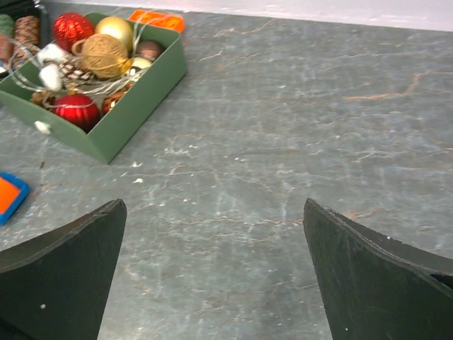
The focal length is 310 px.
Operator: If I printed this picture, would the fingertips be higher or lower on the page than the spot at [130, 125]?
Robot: lower
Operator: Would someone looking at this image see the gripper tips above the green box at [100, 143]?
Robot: nope
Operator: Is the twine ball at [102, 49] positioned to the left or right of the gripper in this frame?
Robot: left
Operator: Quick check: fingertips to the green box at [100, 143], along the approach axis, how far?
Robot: ~6.5 inches
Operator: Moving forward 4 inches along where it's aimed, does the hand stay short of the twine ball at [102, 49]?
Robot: yep
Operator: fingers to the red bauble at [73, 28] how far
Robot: ~15.4 inches
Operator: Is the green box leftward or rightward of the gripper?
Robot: left
